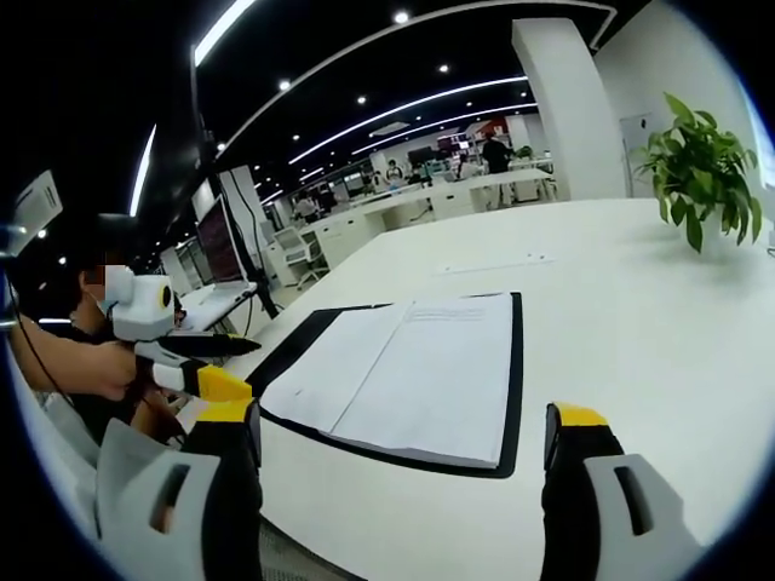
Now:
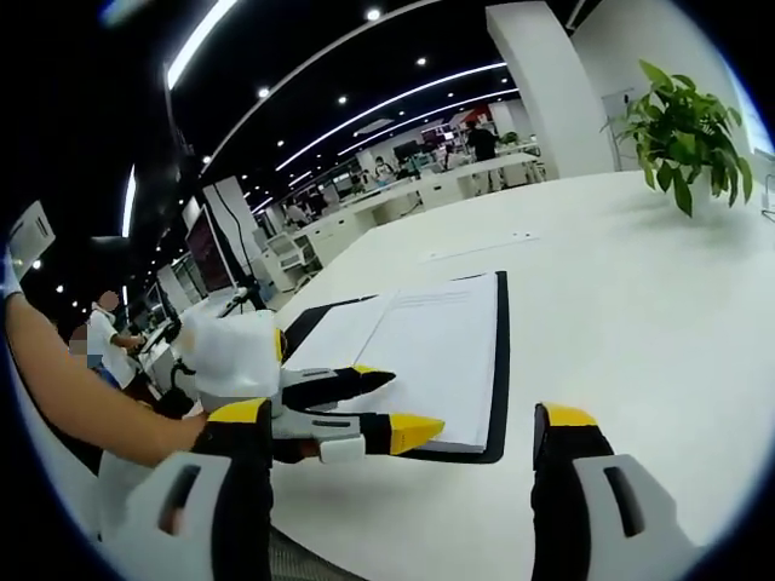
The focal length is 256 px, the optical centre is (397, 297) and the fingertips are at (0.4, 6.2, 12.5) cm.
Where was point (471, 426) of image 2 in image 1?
[485, 444]
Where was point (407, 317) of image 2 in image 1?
[422, 330]
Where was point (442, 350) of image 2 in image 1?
[458, 367]
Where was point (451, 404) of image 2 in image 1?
[466, 421]
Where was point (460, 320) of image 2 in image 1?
[475, 338]
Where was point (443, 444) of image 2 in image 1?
[457, 459]
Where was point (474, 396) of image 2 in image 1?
[488, 415]
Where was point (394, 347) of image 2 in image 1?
[409, 359]
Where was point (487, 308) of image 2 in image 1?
[502, 328]
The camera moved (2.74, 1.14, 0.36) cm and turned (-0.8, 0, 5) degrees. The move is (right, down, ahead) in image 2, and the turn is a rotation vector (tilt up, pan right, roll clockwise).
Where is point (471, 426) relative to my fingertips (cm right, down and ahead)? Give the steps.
Same point in image 1: (485, 444)
Lens distortion: too large to triangulate
Depth by eye ≈ 19.3 cm
Right of the camera ≈ 6.4 cm
Down from the camera ≈ 11.1 cm
Offset = (right, down, depth) - fingertips = (6.4, 11.1, 19.3) - (0.4, 6.2, 12.5) = (6.0, 4.9, 6.8) cm
Between the fingers? no
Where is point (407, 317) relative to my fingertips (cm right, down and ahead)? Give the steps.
Same point in image 1: (422, 330)
Lens distortion: small
Without the rotation = (422, 330) rotated by (0.8, 0, -5) degrees = (425, 324)
Disparity in x = 425 - 407 = 18 px
Pixels from centre = 425 - 397 = 28 px
Depth = (focal length · move right - pixels from centre · move ahead) / disparity = (256 · 2.74 - 28 · 0.36) / 18 = (701.44 - 10.08) / 18 = 691.36 / 18 = 38.4 cm
Right of the camera = (x - centre x) · depth / focal length = (407 - 397) · 38.4 / 256 = 1.5 cm
Down from the camera = (y - centre y) · depth / focal length = (317 - 297) · 38.4 / 256 = 3.0 cm
Offset = (right, down, depth) - fingertips = (1.5, 3.0, 38.4) - (0.4, 6.2, 12.5) = (1.1, -3.2, 25.9) cm
Between the fingers? no
